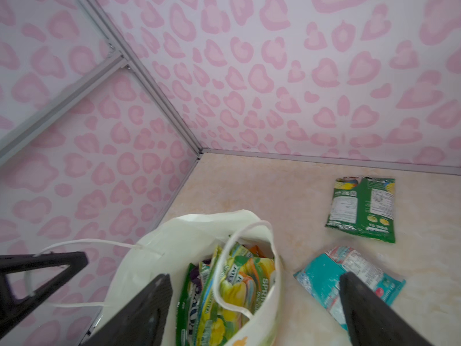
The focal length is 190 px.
how far r the fingers from the green packet seen at [362, 208]
Measure in inches.
16.3 in
